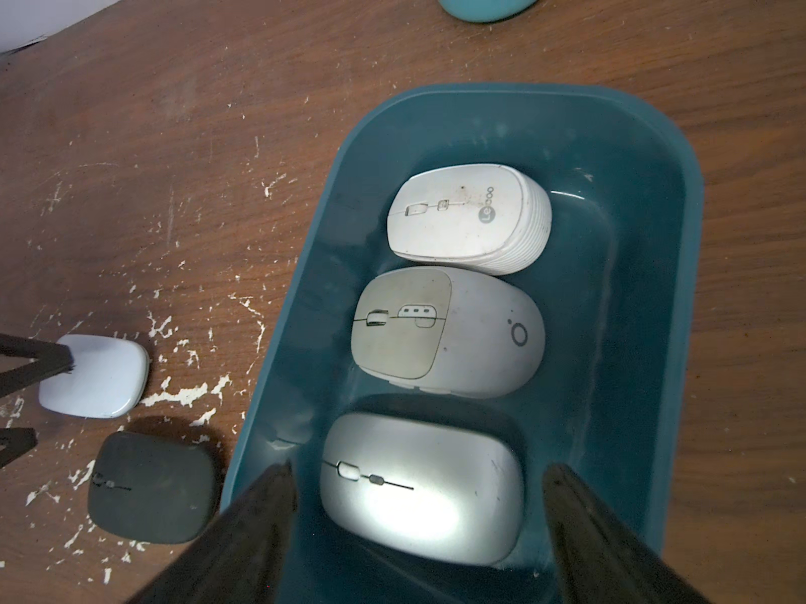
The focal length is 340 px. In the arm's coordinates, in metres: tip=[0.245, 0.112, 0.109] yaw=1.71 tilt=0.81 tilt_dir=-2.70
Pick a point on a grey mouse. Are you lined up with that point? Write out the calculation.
Grey mouse: pixel (422, 487)
Going straight down, the gripper lands at: (459, 453)
Error right in the picture: about -0.018 m
Error up in the picture: about -0.015 m
Picture right, in the arm's axes = (cos(yaw), sin(yaw)) = (cos(1.71), sin(1.71)) = (-0.139, 0.990)
Picture up, in the arm's axes = (-sin(yaw), cos(yaw)) = (-0.990, -0.139)
Move = error right * picture right + error up * picture up = -0.018 * (-0.139, 0.990) + (-0.015) * (-0.990, -0.139) = (0.017, -0.016) m
New position = tip + move = (0.245, 0.112) + (0.017, -0.016) = (0.262, 0.096) m
Distance to move = sqrt(0.017^2 + (-0.016)^2) = 0.023 m
Lined up (within 0.02 m)? 0.023 >= 0.02, so no
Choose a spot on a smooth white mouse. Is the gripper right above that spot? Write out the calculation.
Smooth white mouse: pixel (449, 330)
Going straight down, the gripper lands at: (459, 453)
Error right in the picture: about -0.002 m
Error up in the picture: about 0.053 m
Picture right, in the arm's axes = (cos(yaw), sin(yaw)) = (cos(1.71), sin(1.71)) = (-0.139, 0.990)
Picture up, in the arm's axes = (-sin(yaw), cos(yaw)) = (-0.990, -0.139)
Move = error right * picture right + error up * picture up = -0.002 * (-0.139, 0.990) + 0.053 * (-0.990, -0.139) = (-0.052, -0.009) m
New position = tip + move = (0.245, 0.112) + (-0.052, -0.009) = (0.193, 0.103) m
Distance to move = sqrt((-0.052)^2 + (-0.009)^2) = 0.053 m
Lined up (within 0.02 m)? 0.053 >= 0.02, so no
